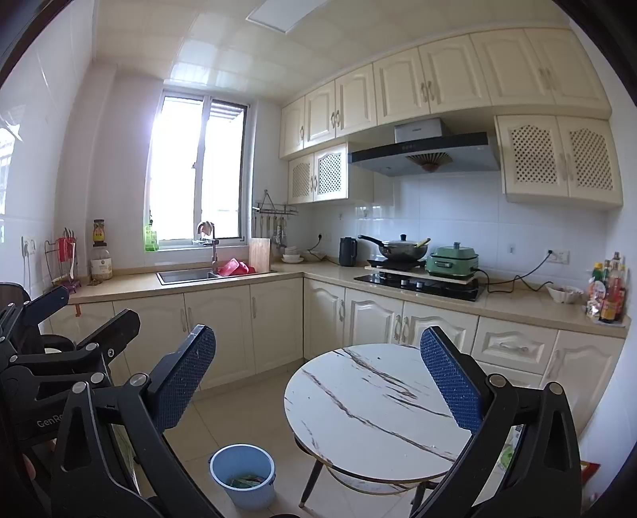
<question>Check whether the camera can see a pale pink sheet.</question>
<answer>No.</answer>
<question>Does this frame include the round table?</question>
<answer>Yes.</answer>
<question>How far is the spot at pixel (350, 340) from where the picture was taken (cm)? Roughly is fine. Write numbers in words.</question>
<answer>One hundred fifty-six centimetres.</answer>
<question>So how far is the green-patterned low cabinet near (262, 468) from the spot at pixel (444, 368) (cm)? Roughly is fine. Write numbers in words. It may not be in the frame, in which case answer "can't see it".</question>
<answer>can't see it</answer>
